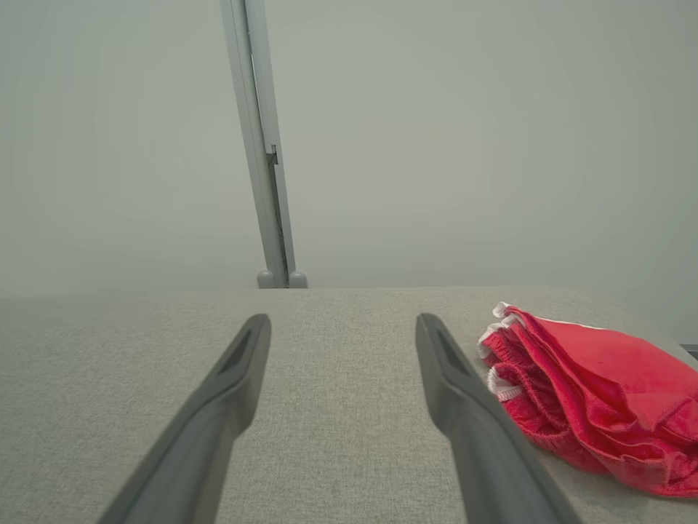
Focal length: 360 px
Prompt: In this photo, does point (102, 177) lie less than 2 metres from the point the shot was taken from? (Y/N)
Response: Y.

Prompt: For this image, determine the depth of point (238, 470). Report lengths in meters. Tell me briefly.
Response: From where the picture was taken, point (238, 470) is about 0.224 metres away.

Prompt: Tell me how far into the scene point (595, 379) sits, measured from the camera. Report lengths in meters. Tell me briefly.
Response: Point (595, 379) sits 0.217 metres from the camera.

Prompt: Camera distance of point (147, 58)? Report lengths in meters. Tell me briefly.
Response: Point (147, 58) lies at roughly 0.639 metres from the camera.

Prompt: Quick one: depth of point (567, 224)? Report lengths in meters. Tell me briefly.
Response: From where the picture was taken, point (567, 224) is about 0.721 metres away.

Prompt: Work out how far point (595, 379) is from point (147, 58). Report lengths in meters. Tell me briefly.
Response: The actual distance between point (595, 379) and point (147, 58) is close to 0.788 metres.

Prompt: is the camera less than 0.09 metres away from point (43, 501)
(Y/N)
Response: N.

